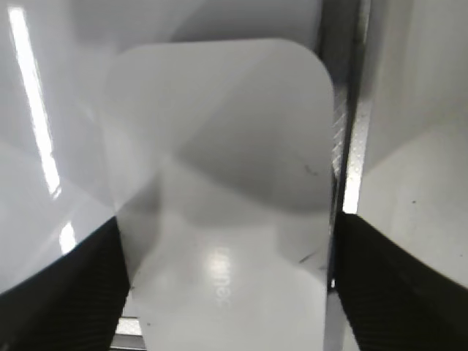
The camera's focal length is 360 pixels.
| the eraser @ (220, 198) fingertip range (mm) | 26 |
